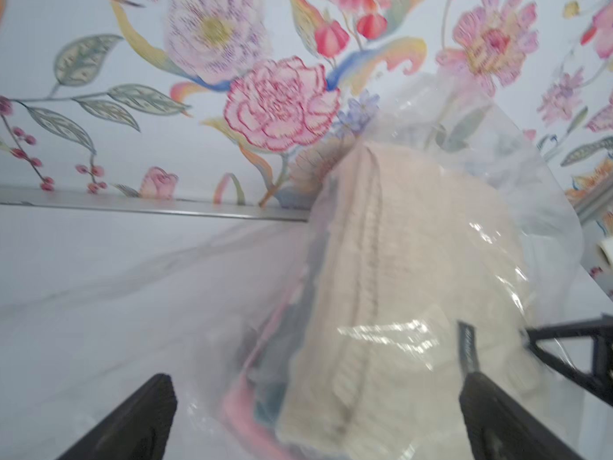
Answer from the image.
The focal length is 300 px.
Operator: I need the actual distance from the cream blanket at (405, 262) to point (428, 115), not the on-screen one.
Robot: 12.4 in
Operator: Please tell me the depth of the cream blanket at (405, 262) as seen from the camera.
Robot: 9.6 in
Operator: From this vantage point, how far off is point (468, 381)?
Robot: 3.6 in
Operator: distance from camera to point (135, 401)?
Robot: 3.3 in
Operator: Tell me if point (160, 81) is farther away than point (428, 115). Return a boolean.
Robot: False
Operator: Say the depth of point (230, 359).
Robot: 13.4 in
